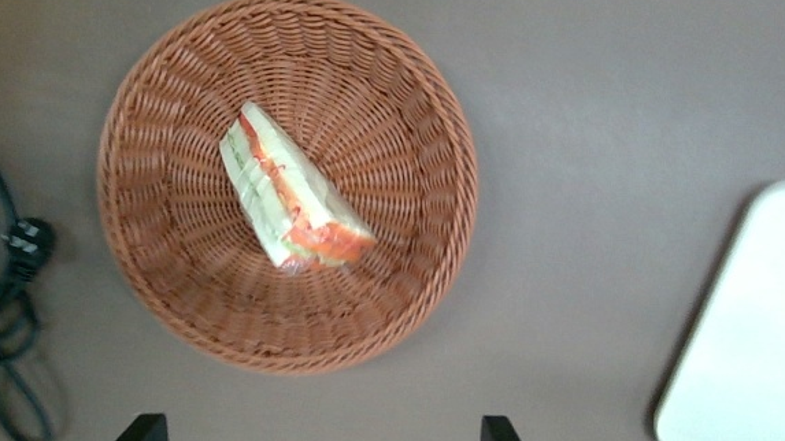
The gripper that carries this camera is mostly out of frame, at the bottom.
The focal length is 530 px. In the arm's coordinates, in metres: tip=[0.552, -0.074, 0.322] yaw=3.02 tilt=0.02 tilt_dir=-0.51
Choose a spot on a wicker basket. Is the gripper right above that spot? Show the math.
Wicker basket: at (144, 191)
Where the gripper would land: (357, 259)
Offset right in the image ≈ -0.175 m
Offset up in the image ≈ 0.060 m
Image right, in the arm's axes = (cos(yaw), sin(yaw)) = (cos(3.02), sin(3.02)) = (-0.993, 0.121)
Image up, in the arm's axes = (-sin(yaw), cos(yaw)) = (-0.121, -0.993)
Move = offset right × image right + offset up × image up = -0.175 × (-0.993, 0.121) + 0.060 × (-0.121, -0.993) = (0.167, -0.081) m
New position = tip + move = (0.552, -0.074) + (0.167, -0.081) = (0.719, -0.155) m
Distance to move = √(0.167² + (-0.081)²) = 0.186 m
Lined up (within 0.02 m)? 0.186 ≥ 0.02, so no
